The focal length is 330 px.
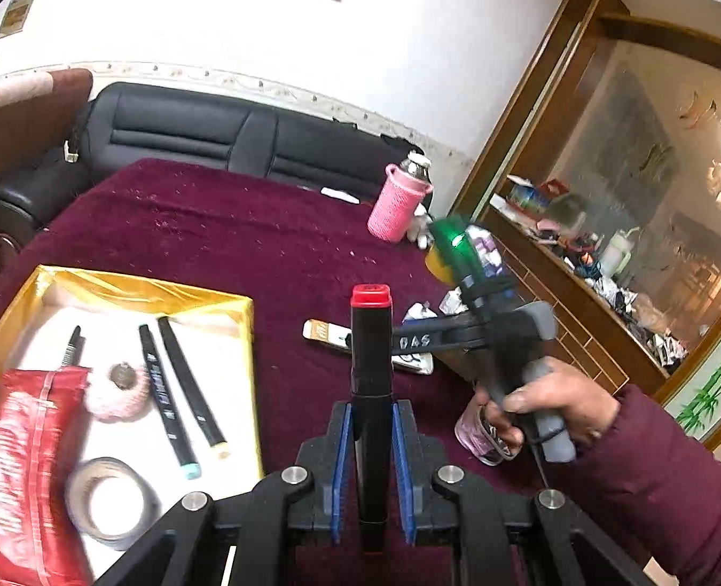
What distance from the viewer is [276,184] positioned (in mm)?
705

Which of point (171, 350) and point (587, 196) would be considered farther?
point (587, 196)

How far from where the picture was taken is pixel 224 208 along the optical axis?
517 millimetres

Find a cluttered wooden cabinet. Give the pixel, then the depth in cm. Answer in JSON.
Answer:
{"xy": [615, 287], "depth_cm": 94.7}

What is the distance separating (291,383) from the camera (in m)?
0.285

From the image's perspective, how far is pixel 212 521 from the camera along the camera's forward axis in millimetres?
58

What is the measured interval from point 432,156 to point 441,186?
8.38 inches

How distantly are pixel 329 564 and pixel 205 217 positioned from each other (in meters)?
0.481

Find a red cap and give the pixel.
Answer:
(371, 297)

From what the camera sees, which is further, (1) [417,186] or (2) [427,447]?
(1) [417,186]

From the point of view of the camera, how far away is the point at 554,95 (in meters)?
1.246

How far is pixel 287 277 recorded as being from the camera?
0.422 m

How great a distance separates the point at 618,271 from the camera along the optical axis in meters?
1.036

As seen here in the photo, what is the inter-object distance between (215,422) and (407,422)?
16.8cm

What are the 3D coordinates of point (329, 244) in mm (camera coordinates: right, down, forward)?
(-52, -83, 551)

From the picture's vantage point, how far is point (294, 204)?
2.090 ft

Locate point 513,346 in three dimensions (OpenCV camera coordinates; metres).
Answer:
(0.105, 0.035, 0.206)

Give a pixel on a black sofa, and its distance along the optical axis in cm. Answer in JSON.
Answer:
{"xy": [247, 137], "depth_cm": 131.1}

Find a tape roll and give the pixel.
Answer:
(107, 499)

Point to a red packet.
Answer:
(27, 474)

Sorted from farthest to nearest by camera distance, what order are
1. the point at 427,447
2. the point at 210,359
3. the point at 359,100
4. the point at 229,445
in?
1. the point at 359,100
2. the point at 210,359
3. the point at 229,445
4. the point at 427,447

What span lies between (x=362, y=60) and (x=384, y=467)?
6.122 feet

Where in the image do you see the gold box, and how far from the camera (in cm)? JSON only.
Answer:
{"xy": [107, 287], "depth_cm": 23.5}
